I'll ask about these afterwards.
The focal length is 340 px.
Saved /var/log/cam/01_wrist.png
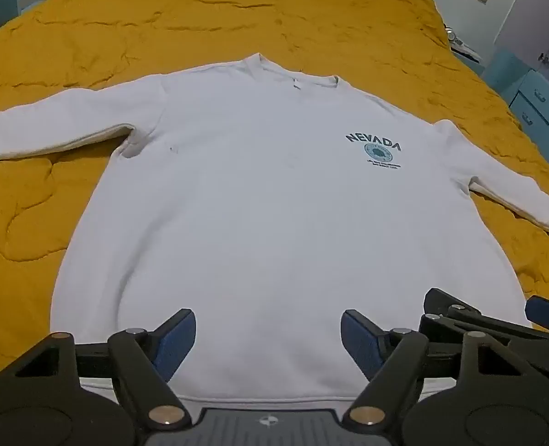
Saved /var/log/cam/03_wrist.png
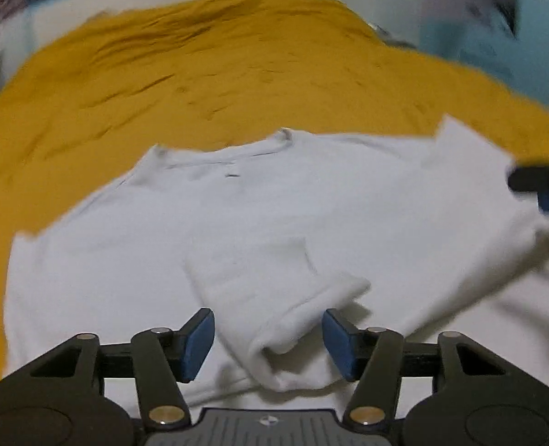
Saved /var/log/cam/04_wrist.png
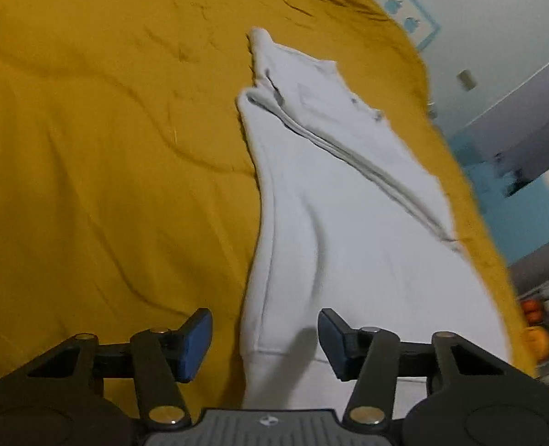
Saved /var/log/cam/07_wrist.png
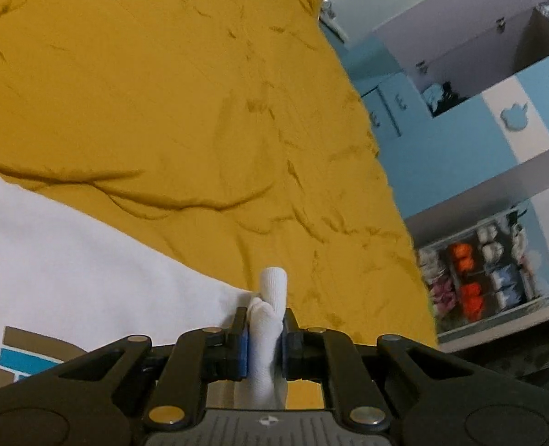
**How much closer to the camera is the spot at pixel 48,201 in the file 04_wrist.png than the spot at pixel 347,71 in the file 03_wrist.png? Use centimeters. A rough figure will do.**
58 cm

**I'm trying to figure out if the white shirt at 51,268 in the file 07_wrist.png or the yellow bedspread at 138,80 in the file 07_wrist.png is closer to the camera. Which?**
the white shirt

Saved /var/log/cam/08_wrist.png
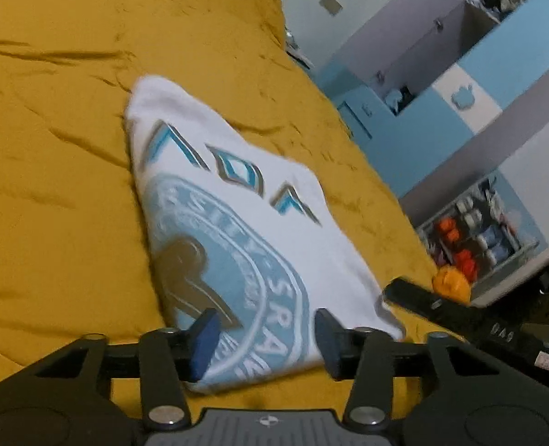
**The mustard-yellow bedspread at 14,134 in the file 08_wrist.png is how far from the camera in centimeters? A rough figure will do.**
21 cm

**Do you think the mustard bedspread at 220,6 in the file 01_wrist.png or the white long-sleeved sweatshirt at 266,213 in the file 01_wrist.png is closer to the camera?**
the white long-sleeved sweatshirt

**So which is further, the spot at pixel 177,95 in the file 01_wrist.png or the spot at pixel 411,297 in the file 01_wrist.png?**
the spot at pixel 177,95 in the file 01_wrist.png

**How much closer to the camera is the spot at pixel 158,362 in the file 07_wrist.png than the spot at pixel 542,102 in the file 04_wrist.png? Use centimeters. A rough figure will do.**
154 cm

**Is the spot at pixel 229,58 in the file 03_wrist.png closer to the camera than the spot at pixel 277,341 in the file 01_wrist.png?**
no

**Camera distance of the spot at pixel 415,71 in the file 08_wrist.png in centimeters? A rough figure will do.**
204 cm

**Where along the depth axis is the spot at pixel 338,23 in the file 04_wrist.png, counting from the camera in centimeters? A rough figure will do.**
137 cm

